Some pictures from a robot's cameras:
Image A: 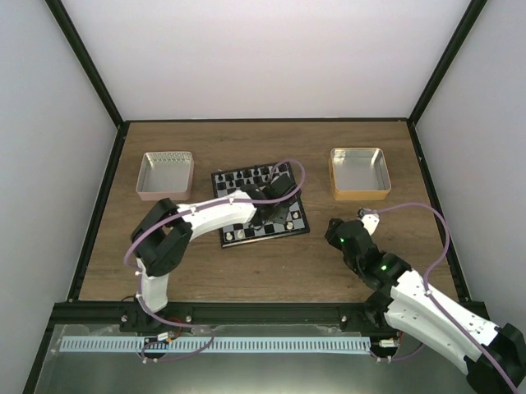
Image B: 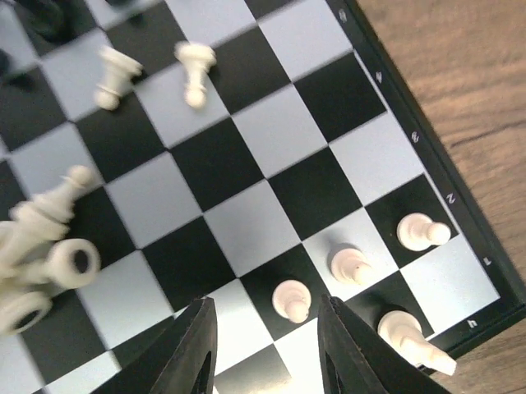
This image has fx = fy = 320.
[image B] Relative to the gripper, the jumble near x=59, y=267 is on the left.
